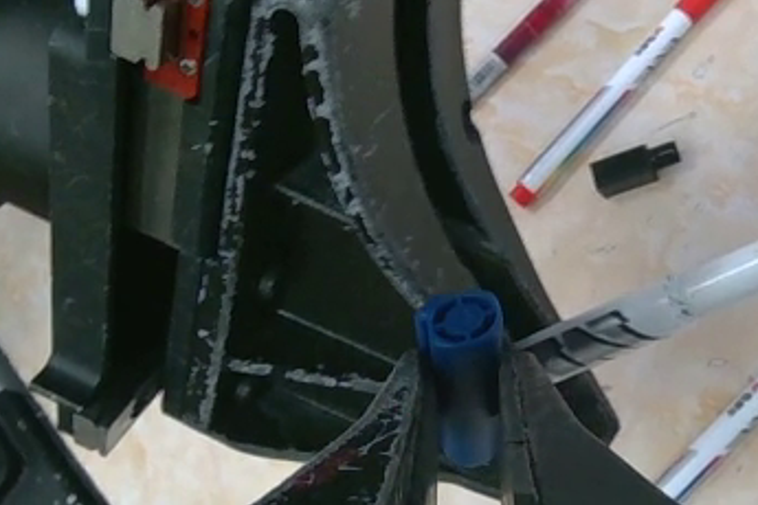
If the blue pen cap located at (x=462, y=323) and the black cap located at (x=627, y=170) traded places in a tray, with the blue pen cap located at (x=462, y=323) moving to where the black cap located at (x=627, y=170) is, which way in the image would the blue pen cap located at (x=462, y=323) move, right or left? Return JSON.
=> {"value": "right"}
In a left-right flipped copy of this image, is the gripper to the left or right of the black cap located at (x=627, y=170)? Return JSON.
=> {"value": "right"}
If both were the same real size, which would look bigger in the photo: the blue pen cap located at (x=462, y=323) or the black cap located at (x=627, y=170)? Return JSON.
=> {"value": "the blue pen cap"}
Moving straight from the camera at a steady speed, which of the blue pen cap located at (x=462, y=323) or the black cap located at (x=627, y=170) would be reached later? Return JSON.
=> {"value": "the black cap"}
